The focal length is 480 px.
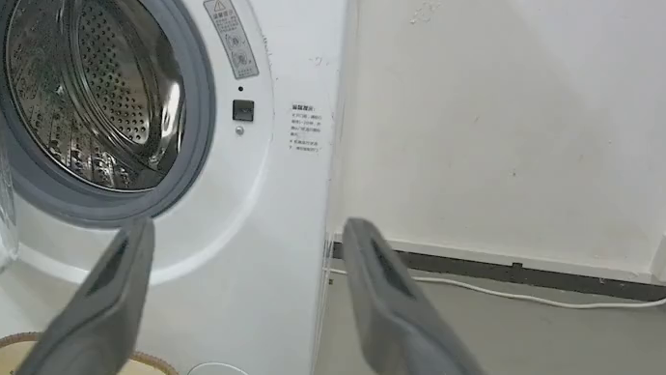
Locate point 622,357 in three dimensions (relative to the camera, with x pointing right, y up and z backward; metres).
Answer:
(0.512, -0.306, -0.946)

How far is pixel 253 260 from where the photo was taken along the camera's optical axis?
534 millimetres

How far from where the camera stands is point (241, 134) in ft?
1.63

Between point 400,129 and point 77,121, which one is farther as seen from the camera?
point 400,129

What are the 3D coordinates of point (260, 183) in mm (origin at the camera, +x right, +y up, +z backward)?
(-78, 5, -502)

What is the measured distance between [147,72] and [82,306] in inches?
32.84

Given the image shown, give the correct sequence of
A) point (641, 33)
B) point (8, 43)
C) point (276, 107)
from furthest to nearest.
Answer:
point (641, 33) → point (8, 43) → point (276, 107)

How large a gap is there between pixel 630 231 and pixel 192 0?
3.228 ft

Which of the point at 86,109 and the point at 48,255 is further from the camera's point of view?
the point at 86,109

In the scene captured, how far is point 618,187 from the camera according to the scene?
3.385 ft

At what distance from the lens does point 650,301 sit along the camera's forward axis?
1100 millimetres

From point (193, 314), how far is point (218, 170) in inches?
7.65

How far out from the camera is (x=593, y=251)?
1087mm

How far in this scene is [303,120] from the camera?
18.41 inches

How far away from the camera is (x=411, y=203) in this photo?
1.08 meters

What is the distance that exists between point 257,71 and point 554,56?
2.220 feet

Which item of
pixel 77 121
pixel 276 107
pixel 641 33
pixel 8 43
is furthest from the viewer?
pixel 641 33

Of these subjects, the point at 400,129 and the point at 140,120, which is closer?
the point at 140,120

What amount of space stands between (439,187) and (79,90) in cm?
75.7

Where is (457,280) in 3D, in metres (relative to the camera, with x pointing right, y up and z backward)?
(0.269, -0.207, -1.120)

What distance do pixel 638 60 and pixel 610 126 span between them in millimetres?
120

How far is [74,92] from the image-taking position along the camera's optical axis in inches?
32.54

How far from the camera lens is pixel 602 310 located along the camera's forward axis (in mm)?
1074
